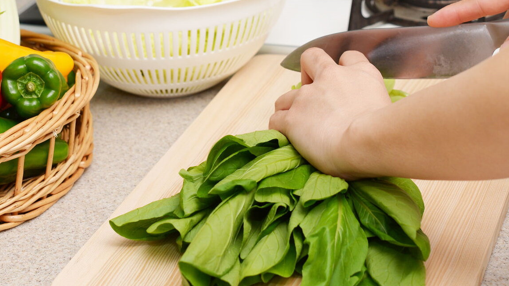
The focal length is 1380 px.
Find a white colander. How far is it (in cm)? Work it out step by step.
Position in the image: (168, 29)
Edges: (46, 23), (284, 3)
Apparent size = sqrt((284 - 46)^2 + (23 - 3)^2) = 239 px
Physical size ≈ 21.3 cm
Depth = focal length * physical size / apparent size = 1380 * 21.3 / 239 = 123.0 cm
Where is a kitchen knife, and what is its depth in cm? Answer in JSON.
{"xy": [417, 47], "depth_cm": 114.9}
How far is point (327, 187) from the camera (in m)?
1.00
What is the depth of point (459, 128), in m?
0.91
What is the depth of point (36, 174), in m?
1.14
